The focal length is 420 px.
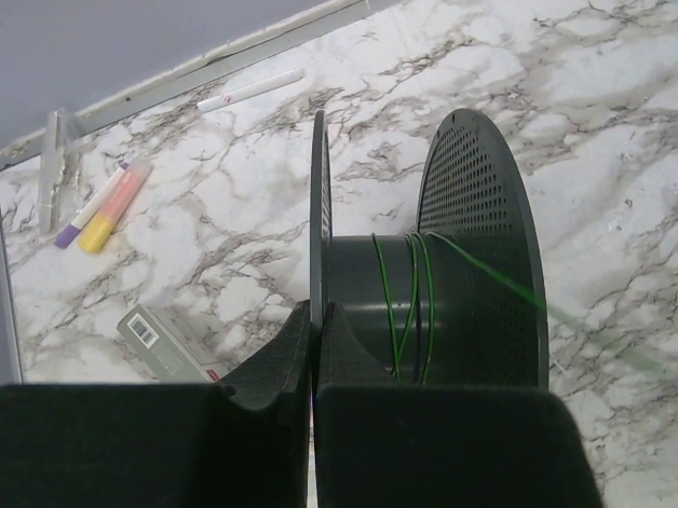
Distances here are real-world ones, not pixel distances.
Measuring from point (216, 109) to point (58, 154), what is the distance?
19.3 cm

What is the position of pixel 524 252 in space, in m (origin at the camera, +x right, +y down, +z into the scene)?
(0.059, 0.000, 0.135)

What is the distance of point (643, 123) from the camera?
391 mm

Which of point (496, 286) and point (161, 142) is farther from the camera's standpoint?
point (161, 142)

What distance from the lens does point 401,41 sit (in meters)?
0.45

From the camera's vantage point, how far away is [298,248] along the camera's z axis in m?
0.43

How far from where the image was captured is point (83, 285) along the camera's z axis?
473 mm

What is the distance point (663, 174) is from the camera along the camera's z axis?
1.248 ft

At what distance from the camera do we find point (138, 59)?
484 millimetres

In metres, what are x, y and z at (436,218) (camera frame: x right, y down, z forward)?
(0.051, -0.019, 0.221)

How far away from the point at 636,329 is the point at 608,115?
200 mm

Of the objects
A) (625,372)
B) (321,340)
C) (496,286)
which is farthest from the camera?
(625,372)

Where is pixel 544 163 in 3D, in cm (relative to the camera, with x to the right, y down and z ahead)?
(19.7, -8.7, 40.2)

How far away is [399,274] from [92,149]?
0.47 m

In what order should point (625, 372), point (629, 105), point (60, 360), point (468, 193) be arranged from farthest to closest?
point (60, 360) > point (629, 105) > point (625, 372) > point (468, 193)

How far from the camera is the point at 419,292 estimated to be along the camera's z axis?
177 millimetres

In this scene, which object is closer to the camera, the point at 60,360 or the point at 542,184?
the point at 542,184

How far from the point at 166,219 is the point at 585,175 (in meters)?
0.43

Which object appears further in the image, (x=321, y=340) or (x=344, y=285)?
(x=344, y=285)

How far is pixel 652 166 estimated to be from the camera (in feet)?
1.26

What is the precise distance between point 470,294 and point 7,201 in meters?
0.58

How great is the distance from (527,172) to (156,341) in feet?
1.26

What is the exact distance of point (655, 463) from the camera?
345mm
